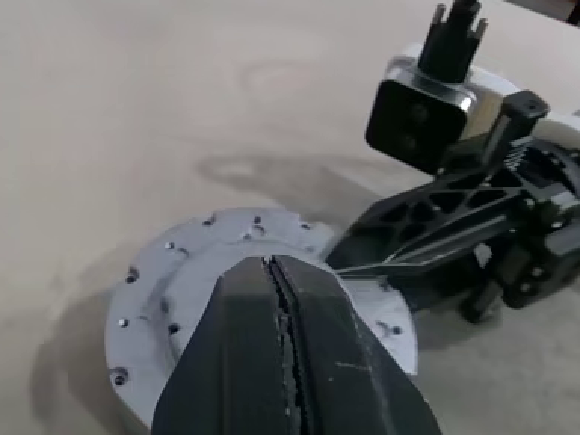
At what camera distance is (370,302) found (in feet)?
0.580

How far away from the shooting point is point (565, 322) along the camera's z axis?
27.3 cm

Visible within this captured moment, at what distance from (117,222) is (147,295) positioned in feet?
0.224

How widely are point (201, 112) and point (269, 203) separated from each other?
0.243 ft

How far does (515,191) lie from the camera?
199mm

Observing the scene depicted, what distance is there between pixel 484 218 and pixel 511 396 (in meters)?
0.080

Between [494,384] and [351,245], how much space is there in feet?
0.307

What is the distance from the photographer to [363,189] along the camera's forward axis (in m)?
0.304

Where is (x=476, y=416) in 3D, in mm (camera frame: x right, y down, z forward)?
(66, 72, 222)

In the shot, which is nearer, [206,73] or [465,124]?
[465,124]

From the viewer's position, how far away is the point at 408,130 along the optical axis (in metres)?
0.249

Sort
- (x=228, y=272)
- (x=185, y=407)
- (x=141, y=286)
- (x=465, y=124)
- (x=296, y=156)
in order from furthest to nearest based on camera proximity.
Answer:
(x=296, y=156), (x=465, y=124), (x=141, y=286), (x=228, y=272), (x=185, y=407)

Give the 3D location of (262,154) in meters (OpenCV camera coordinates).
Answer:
(-0.015, -0.032, 0.303)

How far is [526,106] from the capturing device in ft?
0.678

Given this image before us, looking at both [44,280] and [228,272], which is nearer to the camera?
[228,272]

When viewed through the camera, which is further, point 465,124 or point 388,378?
point 465,124

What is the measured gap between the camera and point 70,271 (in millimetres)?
214

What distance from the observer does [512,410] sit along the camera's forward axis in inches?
8.99

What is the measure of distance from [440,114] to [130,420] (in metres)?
0.160

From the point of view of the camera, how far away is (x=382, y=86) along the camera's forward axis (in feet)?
0.808

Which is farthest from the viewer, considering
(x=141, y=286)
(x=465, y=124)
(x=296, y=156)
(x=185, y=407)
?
(x=296, y=156)

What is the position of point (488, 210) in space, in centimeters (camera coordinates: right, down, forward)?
(6.1, -0.2, 19.4)

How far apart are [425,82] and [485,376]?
4.57 inches
